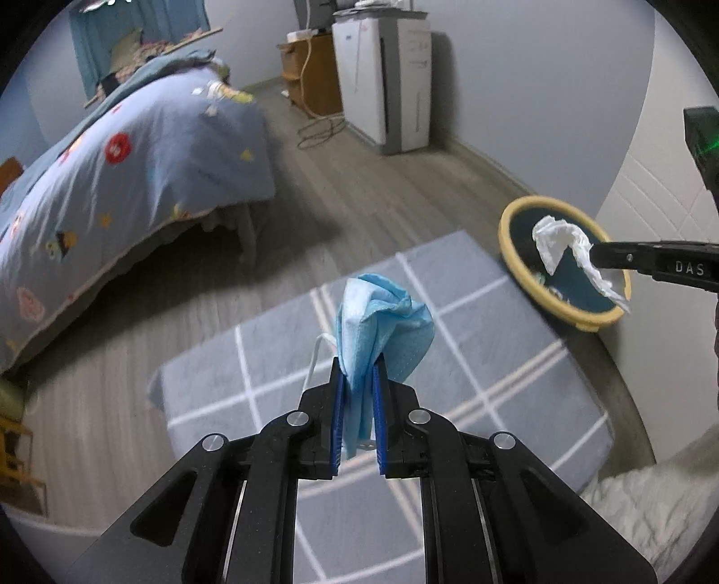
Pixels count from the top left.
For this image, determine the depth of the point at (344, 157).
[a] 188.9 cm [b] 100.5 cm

b

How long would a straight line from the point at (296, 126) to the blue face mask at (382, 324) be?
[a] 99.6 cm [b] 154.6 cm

b

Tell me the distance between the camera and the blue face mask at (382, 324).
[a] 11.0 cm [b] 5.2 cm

a

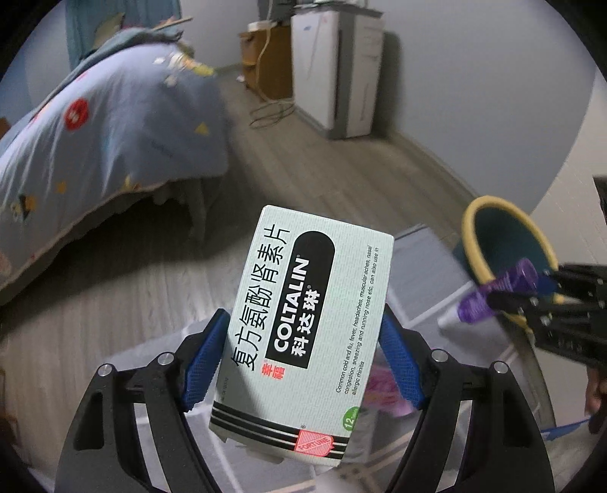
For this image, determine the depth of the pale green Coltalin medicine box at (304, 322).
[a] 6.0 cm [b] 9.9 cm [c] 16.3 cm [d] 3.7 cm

b

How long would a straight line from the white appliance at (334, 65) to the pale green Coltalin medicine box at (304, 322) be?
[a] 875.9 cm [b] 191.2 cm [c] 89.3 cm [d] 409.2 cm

c

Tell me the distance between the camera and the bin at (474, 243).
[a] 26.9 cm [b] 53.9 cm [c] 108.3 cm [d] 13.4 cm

a

